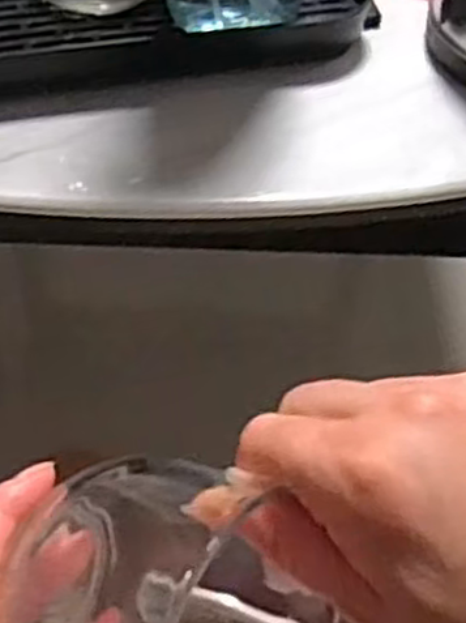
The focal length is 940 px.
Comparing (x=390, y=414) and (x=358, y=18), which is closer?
(x=390, y=414)

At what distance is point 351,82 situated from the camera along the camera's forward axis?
0.50m

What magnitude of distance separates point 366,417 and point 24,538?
0.337 feet

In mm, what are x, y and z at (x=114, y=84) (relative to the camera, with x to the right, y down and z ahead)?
(-65, -123, 499)

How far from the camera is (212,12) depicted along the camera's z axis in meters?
0.49

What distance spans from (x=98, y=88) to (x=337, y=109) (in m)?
0.13

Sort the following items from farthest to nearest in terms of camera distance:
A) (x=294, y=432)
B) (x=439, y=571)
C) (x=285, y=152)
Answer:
(x=285, y=152), (x=294, y=432), (x=439, y=571)

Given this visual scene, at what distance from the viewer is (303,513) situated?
0.27 metres

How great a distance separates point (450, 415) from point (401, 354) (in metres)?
1.60

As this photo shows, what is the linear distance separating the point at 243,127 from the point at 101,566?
0.25 meters

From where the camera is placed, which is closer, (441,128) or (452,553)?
(452,553)

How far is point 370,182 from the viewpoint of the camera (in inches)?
18.00

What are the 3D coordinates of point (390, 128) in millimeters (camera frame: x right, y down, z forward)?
(81, -94, 478)

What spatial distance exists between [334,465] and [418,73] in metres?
0.31

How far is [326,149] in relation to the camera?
0.47 m

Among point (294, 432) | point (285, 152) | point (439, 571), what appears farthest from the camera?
point (285, 152)

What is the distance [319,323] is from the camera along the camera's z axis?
1.81 meters

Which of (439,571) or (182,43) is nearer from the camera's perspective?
(439,571)

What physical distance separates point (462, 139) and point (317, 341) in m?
1.34

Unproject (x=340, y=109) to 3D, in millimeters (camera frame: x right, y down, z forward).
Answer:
(57, -107, 488)

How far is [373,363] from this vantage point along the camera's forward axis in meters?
1.83

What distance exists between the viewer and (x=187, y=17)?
49.4 cm

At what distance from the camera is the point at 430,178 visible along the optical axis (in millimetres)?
455
